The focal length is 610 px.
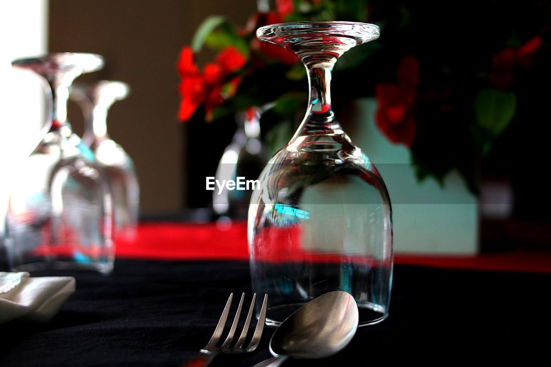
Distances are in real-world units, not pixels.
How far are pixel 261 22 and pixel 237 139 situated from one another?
0.54 metres

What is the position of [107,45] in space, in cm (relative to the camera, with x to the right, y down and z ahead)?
(-78, -64, 281)

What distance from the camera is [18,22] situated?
2572 millimetres

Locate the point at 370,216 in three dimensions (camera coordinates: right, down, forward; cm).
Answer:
(7, 3, 48)

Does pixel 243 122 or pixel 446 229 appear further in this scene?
pixel 243 122

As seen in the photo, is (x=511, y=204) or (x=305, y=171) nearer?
(x=305, y=171)

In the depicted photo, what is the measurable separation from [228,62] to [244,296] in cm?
44

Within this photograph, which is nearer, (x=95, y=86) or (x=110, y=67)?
(x=95, y=86)

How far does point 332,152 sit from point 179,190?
7.85 feet

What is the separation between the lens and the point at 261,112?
0.87m

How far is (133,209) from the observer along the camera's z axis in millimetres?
1117

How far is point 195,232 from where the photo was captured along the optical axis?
107 cm

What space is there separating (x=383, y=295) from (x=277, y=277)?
9cm

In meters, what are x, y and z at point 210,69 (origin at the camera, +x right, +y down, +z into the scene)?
(-0.09, -0.15, 0.82)

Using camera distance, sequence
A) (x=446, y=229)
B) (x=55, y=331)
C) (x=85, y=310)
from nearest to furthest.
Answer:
1. (x=55, y=331)
2. (x=85, y=310)
3. (x=446, y=229)

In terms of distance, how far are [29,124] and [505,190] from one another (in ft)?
7.51

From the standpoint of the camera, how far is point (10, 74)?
2559 mm

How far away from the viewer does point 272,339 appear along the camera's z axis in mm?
365

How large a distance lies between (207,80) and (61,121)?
22 cm

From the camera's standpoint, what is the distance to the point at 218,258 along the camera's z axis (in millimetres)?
749

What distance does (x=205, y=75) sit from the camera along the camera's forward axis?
2.70 feet

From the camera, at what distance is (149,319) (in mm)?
449

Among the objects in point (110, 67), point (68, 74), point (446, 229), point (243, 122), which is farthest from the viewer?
point (110, 67)
